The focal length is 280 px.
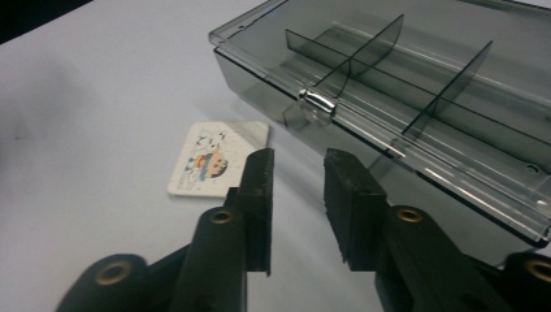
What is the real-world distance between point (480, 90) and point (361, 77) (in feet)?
0.247

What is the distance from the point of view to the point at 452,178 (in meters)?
0.101

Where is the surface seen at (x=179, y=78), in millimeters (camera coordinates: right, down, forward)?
(-82, -67, 245)

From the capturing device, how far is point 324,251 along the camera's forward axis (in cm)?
14.2

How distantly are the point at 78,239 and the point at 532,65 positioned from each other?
0.290 m

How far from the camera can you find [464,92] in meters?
0.184

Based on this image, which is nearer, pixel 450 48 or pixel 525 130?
pixel 525 130

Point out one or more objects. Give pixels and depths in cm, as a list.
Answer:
- small silvery latch (316, 103): 13.2 cm

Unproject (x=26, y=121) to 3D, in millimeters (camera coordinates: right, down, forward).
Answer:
(-218, -30, 247)

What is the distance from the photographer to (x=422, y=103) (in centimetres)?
18.3

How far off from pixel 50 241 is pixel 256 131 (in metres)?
0.144

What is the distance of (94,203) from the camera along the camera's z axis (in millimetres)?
183

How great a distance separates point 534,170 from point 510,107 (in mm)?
53

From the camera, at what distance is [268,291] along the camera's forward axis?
0.136 metres

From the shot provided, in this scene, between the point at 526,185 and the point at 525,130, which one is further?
the point at 525,130

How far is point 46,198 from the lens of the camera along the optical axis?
19.2cm

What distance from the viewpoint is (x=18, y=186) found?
0.203 meters

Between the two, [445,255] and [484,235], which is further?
[484,235]
